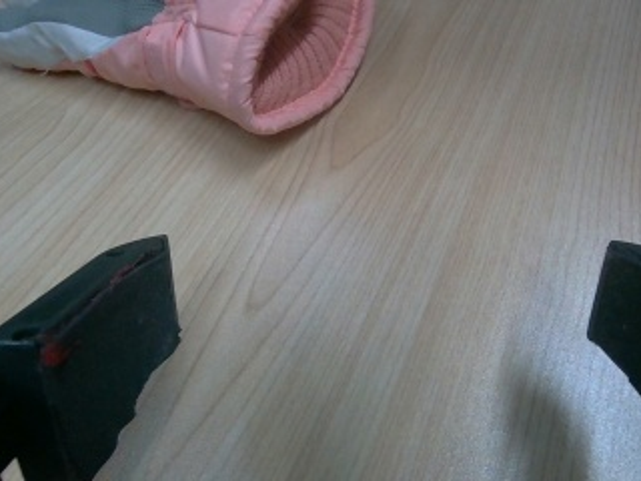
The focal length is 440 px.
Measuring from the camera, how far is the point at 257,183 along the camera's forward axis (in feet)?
0.521

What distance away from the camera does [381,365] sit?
11.5 cm

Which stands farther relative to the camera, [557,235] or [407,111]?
[407,111]

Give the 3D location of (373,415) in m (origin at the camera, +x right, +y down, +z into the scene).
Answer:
(0.013, 0.044, 0.108)

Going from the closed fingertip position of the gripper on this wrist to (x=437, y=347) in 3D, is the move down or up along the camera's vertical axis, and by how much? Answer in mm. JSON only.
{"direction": "down", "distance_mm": 21}

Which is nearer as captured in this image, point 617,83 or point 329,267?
point 329,267

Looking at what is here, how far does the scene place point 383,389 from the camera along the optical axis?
11.1cm

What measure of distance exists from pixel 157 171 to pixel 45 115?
7.6 centimetres

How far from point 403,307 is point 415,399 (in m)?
0.026

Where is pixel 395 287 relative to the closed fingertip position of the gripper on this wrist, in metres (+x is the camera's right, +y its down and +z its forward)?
(0.007, 0.006, 0.014)

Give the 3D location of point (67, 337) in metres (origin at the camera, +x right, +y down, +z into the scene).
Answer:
(-0.036, 0.014, 0.063)

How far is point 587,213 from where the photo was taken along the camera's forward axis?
131 millimetres

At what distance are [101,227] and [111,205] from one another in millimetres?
10

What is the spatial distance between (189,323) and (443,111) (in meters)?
0.120

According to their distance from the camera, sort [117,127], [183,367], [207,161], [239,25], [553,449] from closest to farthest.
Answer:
[553,449], [183,367], [239,25], [207,161], [117,127]

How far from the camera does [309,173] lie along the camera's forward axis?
0.158m

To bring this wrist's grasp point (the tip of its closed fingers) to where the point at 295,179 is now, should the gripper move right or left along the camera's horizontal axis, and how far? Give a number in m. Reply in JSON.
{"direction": "left", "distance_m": 0.024}

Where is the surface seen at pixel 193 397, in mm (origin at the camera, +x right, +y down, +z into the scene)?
(-34, 42, 118)

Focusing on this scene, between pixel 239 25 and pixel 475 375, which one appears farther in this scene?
pixel 239 25

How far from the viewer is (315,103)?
16.8 cm

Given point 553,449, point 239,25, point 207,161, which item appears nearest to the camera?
point 553,449

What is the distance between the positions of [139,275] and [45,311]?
17 millimetres

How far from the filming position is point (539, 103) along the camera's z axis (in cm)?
16.2

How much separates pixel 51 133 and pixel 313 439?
0.173 m

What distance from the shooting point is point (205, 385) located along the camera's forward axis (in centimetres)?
11.9

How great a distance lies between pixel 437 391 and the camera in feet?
0.356

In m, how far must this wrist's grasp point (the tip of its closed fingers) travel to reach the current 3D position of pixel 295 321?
0.030
